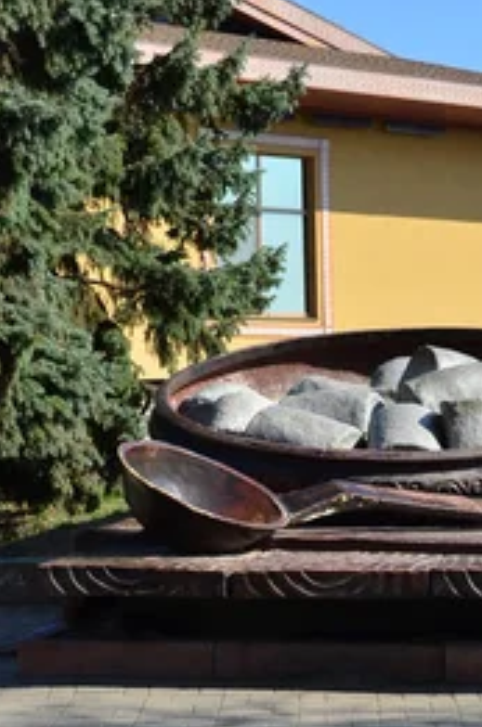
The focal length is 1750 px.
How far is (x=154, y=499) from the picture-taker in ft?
27.3

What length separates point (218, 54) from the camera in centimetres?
2108

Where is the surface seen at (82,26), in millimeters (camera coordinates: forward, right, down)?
(12442, -1090, -2324)

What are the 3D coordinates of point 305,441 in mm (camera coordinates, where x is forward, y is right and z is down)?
(9564, 350, 426)

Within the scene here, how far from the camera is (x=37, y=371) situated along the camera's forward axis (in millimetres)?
12568

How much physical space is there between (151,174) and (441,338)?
382 centimetres

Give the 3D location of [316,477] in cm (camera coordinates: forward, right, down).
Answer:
(909, 39, 59)

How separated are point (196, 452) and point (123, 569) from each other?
178 centimetres

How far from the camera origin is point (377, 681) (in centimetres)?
802

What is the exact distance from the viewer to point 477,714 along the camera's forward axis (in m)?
7.31

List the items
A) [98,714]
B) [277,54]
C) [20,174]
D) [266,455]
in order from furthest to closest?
[277,54], [20,174], [266,455], [98,714]

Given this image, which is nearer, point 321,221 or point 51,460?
point 51,460

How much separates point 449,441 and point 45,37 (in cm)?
466

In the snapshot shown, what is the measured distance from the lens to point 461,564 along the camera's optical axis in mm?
7726

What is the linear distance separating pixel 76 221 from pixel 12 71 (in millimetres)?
1558

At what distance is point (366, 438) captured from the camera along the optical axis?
981 cm

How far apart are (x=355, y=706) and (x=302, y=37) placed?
17263 mm

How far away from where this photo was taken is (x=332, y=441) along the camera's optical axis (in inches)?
376

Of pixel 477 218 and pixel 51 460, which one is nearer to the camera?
pixel 51 460

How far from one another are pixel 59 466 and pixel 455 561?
5492 mm

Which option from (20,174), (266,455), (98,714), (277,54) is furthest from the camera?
(277,54)

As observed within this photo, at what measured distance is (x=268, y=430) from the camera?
31.9 feet
